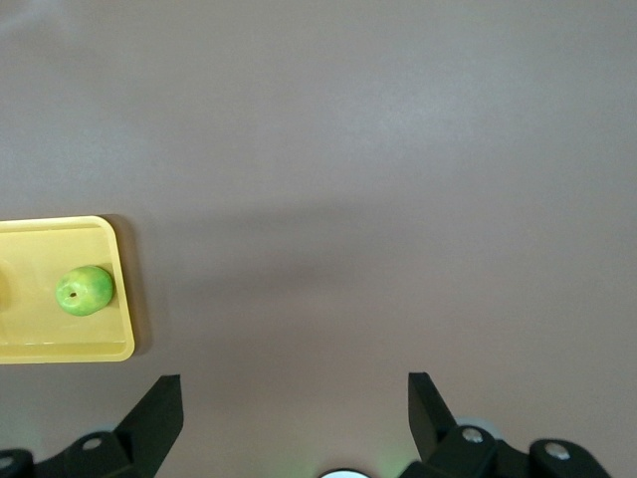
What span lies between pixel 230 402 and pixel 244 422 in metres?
0.048

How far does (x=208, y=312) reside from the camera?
0.678 meters

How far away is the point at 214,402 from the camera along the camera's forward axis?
71.7 centimetres

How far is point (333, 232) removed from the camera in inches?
24.74

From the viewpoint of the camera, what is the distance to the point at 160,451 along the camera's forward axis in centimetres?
12.8

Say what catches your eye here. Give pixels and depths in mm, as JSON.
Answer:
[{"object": "apple", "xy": [85, 290], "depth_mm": 611}, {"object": "tray", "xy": [60, 351], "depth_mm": 700}]

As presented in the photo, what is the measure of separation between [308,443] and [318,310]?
0.269m

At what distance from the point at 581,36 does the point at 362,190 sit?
0.373m

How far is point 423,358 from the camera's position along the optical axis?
661 mm

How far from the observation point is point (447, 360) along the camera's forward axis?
0.658 metres

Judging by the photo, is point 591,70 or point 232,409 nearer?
point 591,70

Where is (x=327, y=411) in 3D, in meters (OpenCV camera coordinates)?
(0.013, 0.312, 0.699)

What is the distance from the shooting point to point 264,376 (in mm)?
695

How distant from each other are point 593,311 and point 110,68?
2.839 ft

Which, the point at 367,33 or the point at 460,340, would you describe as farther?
the point at 460,340

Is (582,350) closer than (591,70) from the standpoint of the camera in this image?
No

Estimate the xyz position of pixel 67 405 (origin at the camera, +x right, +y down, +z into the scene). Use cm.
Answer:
(-49.8, 32.4, 74.8)

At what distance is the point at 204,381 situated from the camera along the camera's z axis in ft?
2.325
